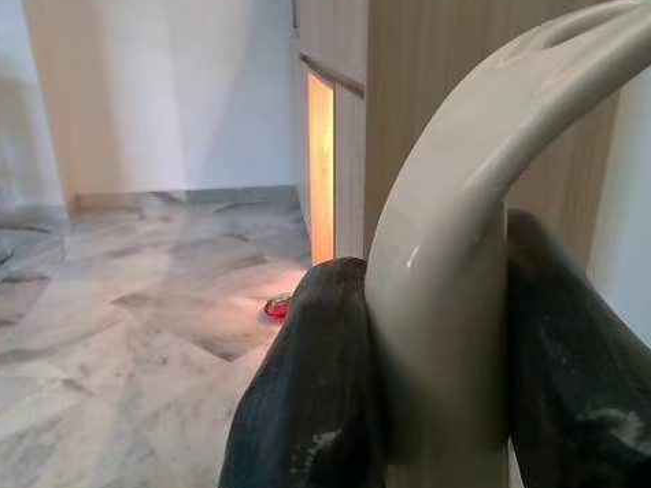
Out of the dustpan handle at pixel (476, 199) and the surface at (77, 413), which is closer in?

The dustpan handle at pixel (476, 199)

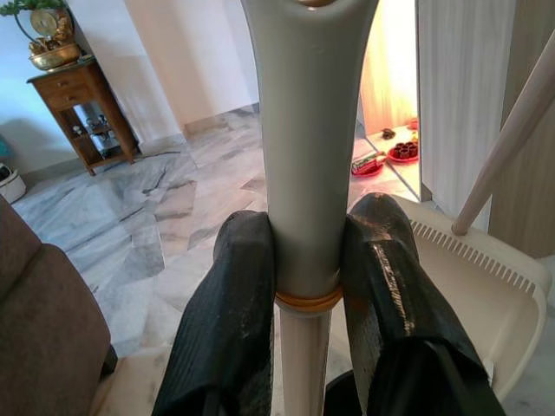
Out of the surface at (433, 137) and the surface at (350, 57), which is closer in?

The surface at (350, 57)

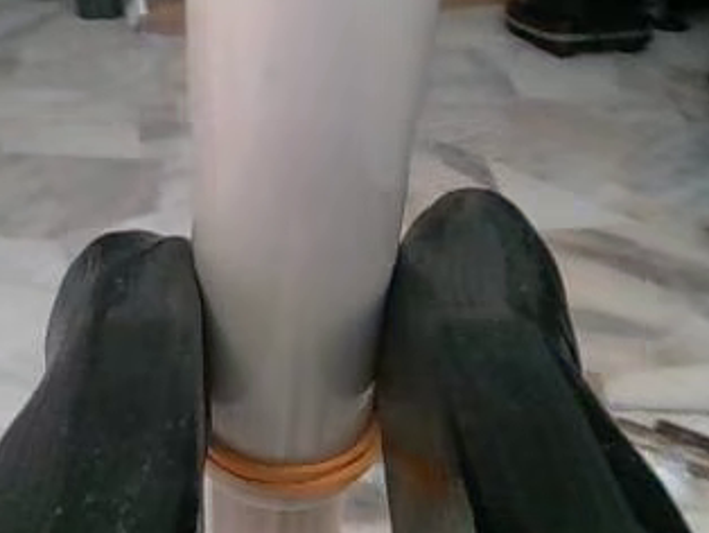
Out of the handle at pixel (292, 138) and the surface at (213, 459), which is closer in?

The handle at pixel (292, 138)

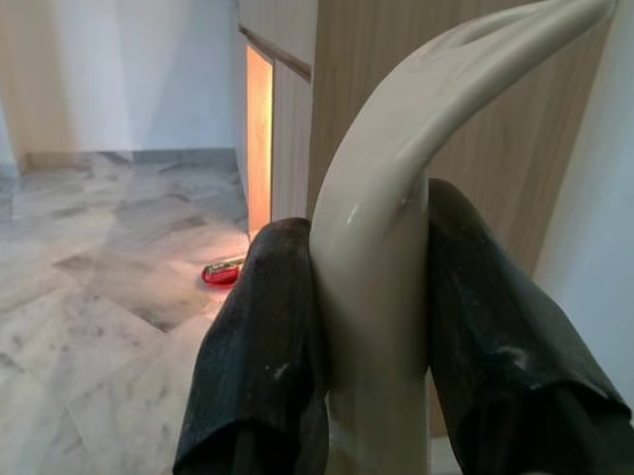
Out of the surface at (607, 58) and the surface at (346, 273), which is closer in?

The surface at (346, 273)

